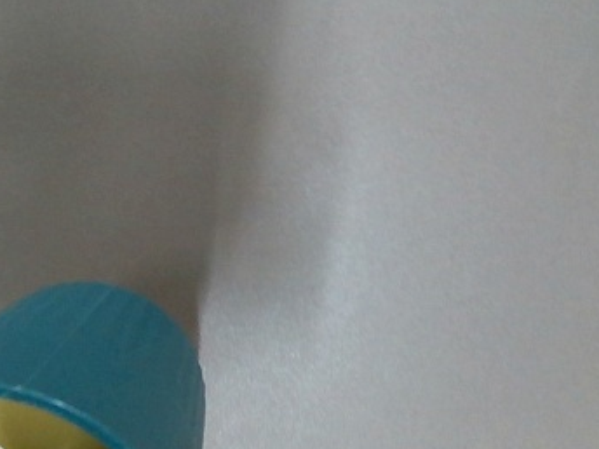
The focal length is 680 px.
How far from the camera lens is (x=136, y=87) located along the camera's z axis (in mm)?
218

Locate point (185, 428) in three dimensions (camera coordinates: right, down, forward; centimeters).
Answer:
(-2.6, 4.7, 15.3)

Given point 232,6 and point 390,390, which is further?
point 390,390

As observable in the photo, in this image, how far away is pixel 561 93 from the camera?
0.779 feet

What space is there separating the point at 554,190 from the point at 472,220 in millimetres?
30

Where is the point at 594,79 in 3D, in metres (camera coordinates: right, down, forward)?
(0.099, -0.049, 0.238)

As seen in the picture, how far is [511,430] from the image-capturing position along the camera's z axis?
25.2cm

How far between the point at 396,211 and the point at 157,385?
4.49 inches

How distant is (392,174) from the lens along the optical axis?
0.766 feet

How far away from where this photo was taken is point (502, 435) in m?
0.252

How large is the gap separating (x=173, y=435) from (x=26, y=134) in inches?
4.88

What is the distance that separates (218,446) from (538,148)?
0.501 feet

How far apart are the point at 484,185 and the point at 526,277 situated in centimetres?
3.7

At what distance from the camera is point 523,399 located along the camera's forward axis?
251 millimetres

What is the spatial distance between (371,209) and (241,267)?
0.049m

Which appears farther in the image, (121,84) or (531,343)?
(531,343)

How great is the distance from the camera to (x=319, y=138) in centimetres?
22.8

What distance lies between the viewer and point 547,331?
248mm

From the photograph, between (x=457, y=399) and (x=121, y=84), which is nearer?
(x=121, y=84)

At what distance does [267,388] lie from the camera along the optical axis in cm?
23.8

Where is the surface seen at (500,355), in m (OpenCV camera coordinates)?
(0.072, 0.047, 0.247)
